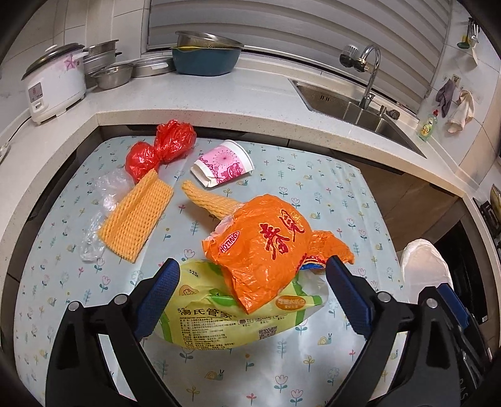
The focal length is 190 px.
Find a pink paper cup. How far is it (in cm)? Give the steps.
Location: (227, 161)
Endpoints: (194, 175), (246, 151)
Span in pixels = sqrt((246 - 194)**2 + (175 - 151)**2) = 57 px
Real span ~ 9.9 cm
Depth = focal length * real span / span in pixels = 190 * 9.9 / 57 = 33.0 cm
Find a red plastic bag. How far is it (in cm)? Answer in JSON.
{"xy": [174, 139], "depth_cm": 32.3}
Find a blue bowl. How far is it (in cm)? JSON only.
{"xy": [199, 61], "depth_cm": 51.3}
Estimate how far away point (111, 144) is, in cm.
37.4
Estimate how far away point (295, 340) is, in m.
0.180
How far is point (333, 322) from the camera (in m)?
0.197
